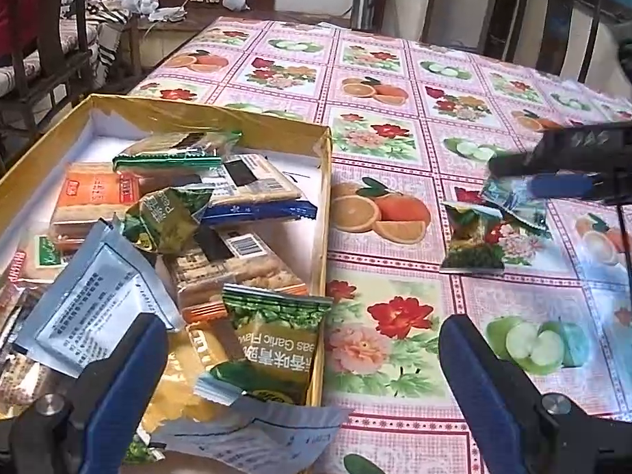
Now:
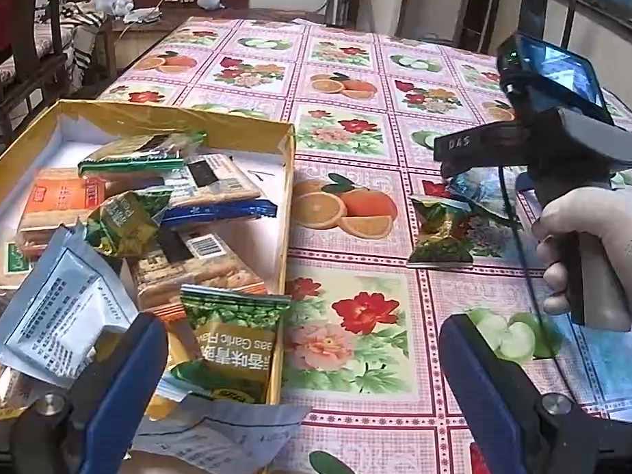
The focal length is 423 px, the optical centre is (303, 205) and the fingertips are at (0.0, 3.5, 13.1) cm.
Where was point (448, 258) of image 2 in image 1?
[481, 265]
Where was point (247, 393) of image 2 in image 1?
[287, 395]
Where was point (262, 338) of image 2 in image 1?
[305, 340]
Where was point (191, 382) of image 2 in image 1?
[230, 382]
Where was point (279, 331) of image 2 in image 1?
[321, 333]
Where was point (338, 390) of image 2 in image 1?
[374, 394]
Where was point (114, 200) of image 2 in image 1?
[154, 195]
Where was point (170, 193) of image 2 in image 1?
[211, 191]
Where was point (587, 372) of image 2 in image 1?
[613, 381]
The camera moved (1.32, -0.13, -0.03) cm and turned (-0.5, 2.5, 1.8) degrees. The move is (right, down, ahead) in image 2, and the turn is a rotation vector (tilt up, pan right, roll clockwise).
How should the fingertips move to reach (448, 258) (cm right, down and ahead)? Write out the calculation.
In image 1: (481, 265)
Lens distortion: too large to triangulate
Depth by eye ≈ 30.4 cm
Right of the camera ≈ 11.0 cm
Down from the camera ≈ 4.0 cm
From the fingertips = (right, down, depth) - fingertips = (11.0, 4.0, 30.4) - (0.0, 3.5, 13.1) = (11.0, 0.5, 17.3) cm
Is that point where the fingertips would close? no
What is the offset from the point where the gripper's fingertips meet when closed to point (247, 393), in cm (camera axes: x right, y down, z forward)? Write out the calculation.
In image 1: (287, 395)
Lens distortion: too large to triangulate
Depth by eye ≈ 17.8 cm
Right of the camera ≈ -2.5 cm
Down from the camera ≈ 8.6 cm
From the fingertips = (right, down, depth) - fingertips = (-2.5, 8.6, 17.8) - (0.0, 3.5, 13.1) = (-2.5, 5.1, 4.7) cm
Is that point where the fingertips would close? no
